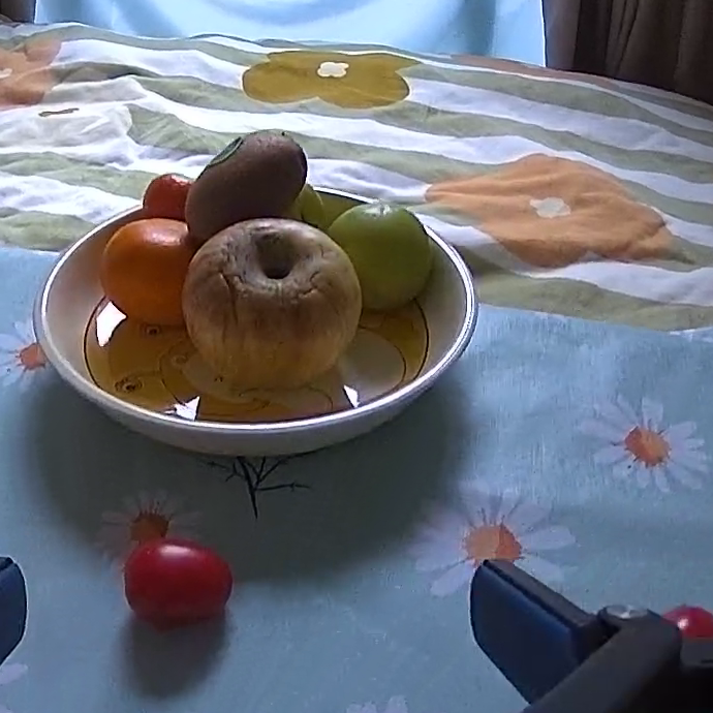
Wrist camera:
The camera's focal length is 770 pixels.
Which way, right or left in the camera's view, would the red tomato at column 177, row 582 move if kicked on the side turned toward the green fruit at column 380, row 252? left
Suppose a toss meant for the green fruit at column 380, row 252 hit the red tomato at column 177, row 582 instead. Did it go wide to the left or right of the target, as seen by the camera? left
